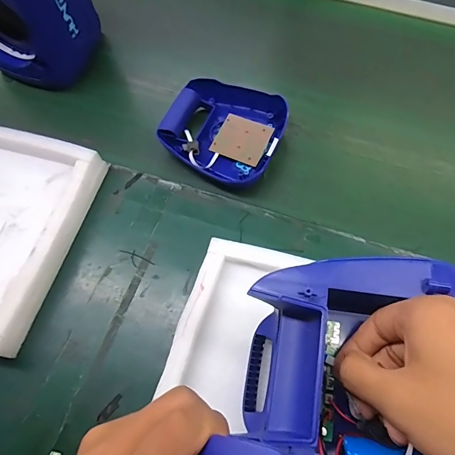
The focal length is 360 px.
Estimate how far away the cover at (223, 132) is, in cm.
56.3
